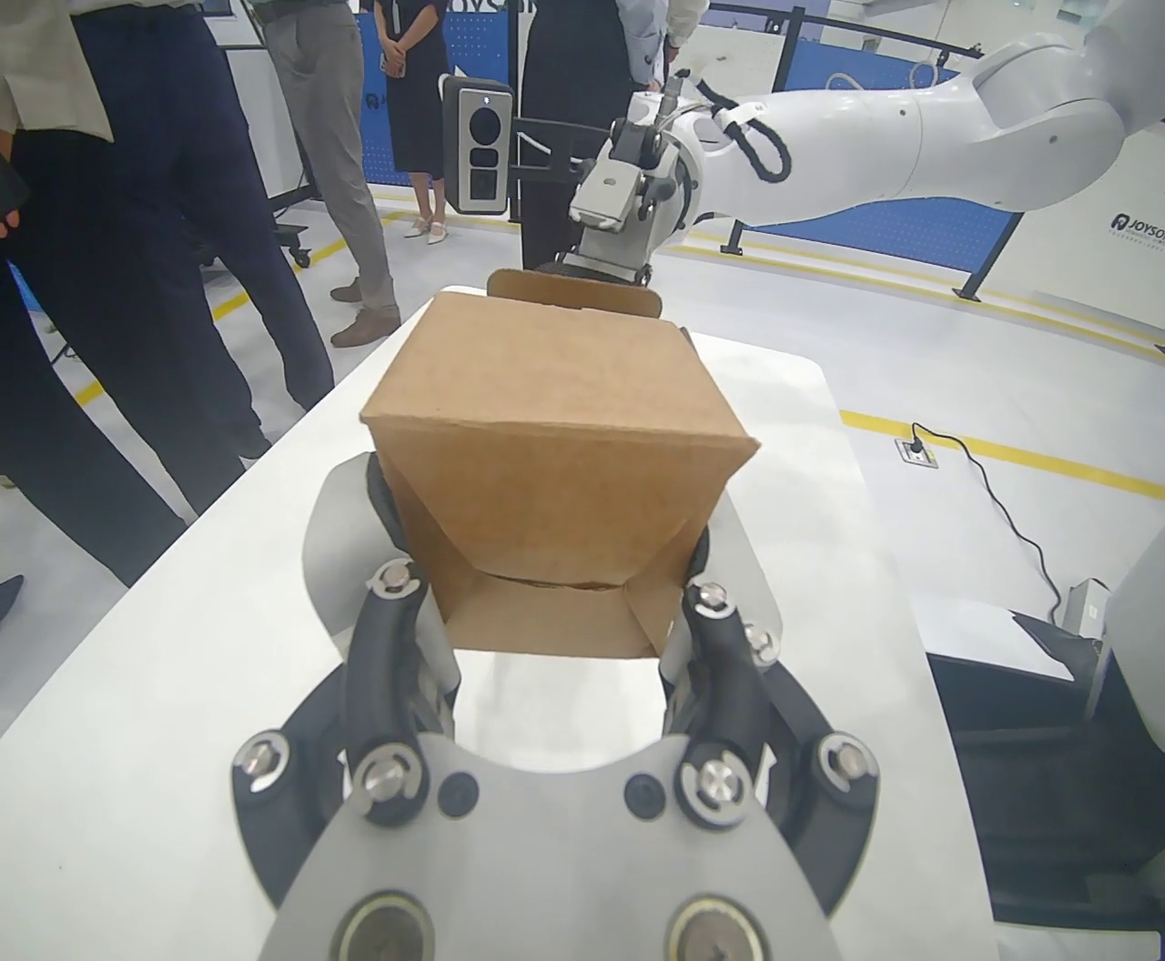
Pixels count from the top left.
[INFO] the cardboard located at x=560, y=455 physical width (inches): 2.8
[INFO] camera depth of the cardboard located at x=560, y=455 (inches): 3.4
